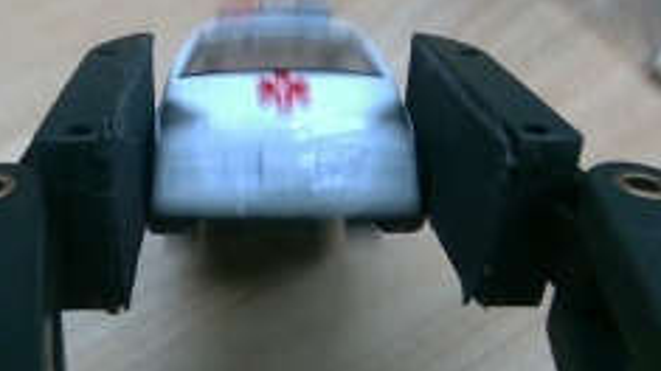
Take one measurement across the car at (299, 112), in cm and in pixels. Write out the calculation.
Real span ≈ 4.1 cm
Edges: (157, 114), (402, 111)
Span in the image = sqrt((402 - 157)^2 + (114 - 111)^2) = 245 px
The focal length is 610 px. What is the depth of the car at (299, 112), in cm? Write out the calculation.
Distance = focal length * real span / span in the image = 610 * 4.1 / 245 = 10.2 cm
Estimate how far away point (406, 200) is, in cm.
9.7
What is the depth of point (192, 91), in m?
0.103
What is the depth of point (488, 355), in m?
0.125
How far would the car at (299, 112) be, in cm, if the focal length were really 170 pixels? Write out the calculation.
Distance = focal length * real span / span in the image = 170 * 4.1 / 245 = 2.8 cm
